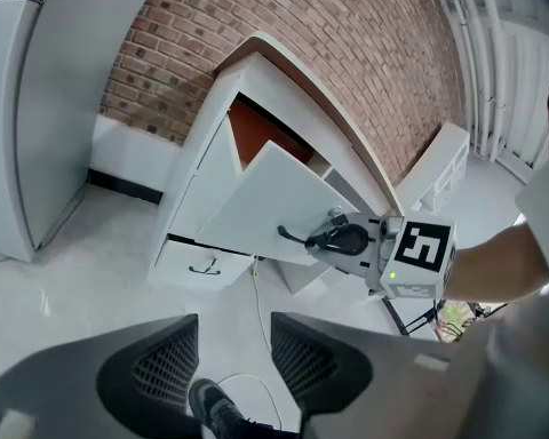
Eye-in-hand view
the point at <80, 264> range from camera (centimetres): 34.9
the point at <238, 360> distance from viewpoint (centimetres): 52.1
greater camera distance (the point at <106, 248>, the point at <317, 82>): point at <106, 248>
